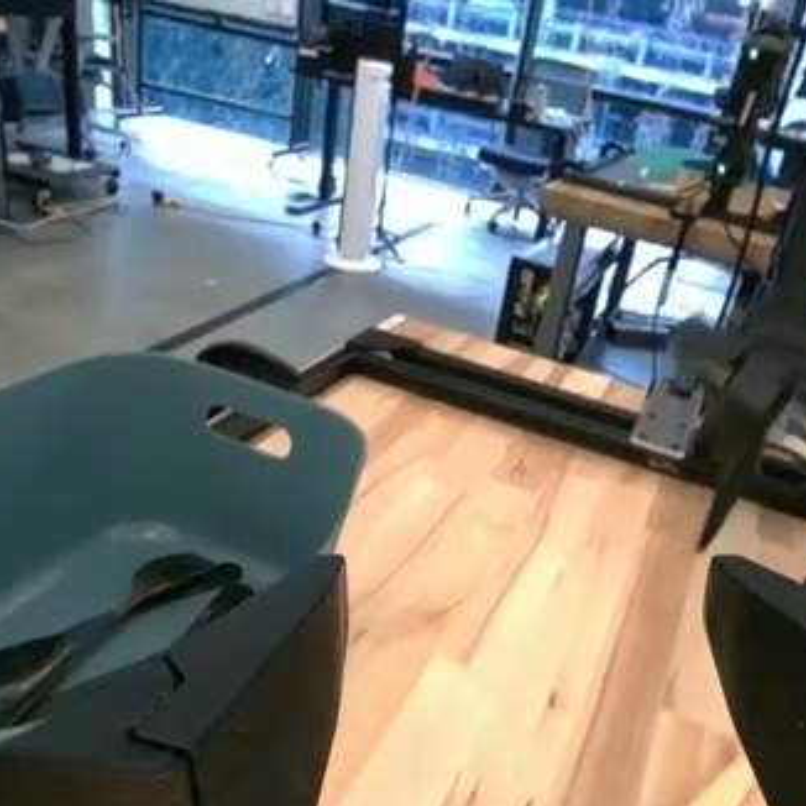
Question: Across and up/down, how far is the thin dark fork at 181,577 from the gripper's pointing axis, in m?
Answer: Left by 0.17 meters / down by 0.18 meters

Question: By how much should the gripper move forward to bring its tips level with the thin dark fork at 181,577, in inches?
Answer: 13 inches

